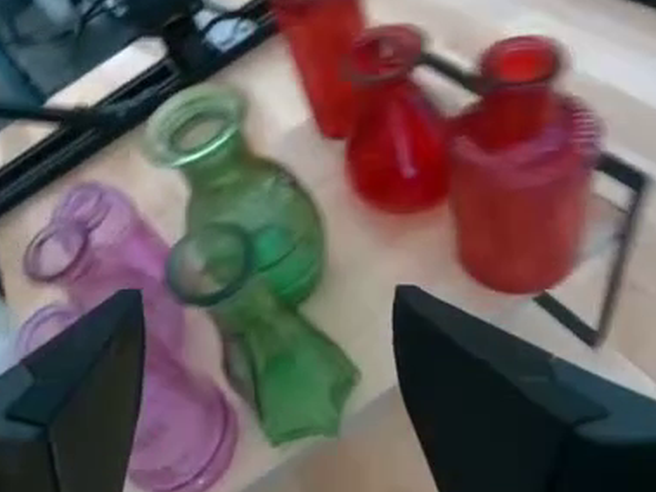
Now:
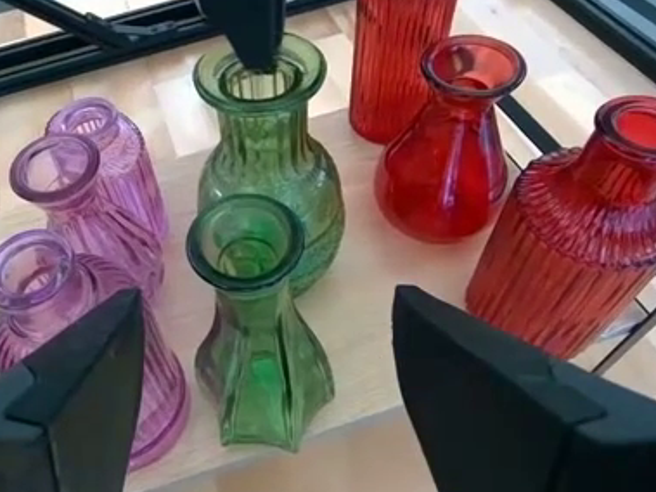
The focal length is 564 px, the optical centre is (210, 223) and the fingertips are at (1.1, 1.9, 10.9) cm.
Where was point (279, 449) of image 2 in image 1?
[323, 437]
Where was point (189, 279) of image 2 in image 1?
[191, 310]
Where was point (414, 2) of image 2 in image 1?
[324, 15]
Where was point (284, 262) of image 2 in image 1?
[244, 271]
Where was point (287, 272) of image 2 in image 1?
[248, 279]
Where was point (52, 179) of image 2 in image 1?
[62, 260]
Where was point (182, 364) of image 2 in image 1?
[219, 385]
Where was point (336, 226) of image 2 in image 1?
[315, 225]
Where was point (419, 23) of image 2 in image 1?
[335, 30]
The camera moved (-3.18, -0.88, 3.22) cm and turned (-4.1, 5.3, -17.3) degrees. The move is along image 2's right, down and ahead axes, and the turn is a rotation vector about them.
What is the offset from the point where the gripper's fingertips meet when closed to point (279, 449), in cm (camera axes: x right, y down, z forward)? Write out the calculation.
Match in image 1: (323, 437)
Lens distortion: small
Without the rotation = (323, 437) rotated by (4.1, -5.3, 17.3) degrees = (208, 406)
Parallax in x = 208 - 279 = -71 px
Pixels from centre = 208 - 210 = -2 px
Depth = (focal length × move right - pixels from centre × move ahead) / parallax = (564 × (-3.18) - (-2) × 3.22) / (-71) = (-1793.52 - (-6.44)) / (-71) = -1787.08 / (-71) = 25.2 cm
Right of the camera = (x - centre x) × depth / focal length = (279 - 210) × 25.2 / 564 = 3.1 cm
Down from the camera = (y - centre y) × depth / focal length = (449 - 223) × 25.2 / 564 = 10.1 cm
Offset = (right, down, depth) - fingertips = (3.1, 10.1, 25.2) - (1.1, 1.9, 10.9) = (2.0, 8.2, 14.3) cm
Between the fingers? no
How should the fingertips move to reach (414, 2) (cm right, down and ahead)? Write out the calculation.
Match in image 1: (324, 15)
Lens distortion: small
Without the rotation = (324, 15) rotated by (4.1, -5.3, 17.3) degrees = (336, 9)
Parallax in x = 336 - 414 = -78 px
Pixels from centre = 336 - 210 = 126 px
Depth = (focal length × move right - pixels from centre × move ahead) / parallax = (564 × (-3.18) - 126 × 3.22) / (-78) = (-1793.52 - 405.72) / (-78) = -2199.24 / (-78) = 28.2 cm
Right of the camera = (x - centre x) × depth / focal length = (414 - 210) × 28.2 / 564 = 10.2 cm
Down from the camera = (y - centre y) × depth / focal length = (2 - 223) × 28.2 / 564 = -11.0 cm
Offset = (right, down, depth) - fingertips = (10.2, -11.0, 28.2) - (1.1, 1.9, 10.9) = (9.1, -12.9, 17.3) cm
Between the fingers? no
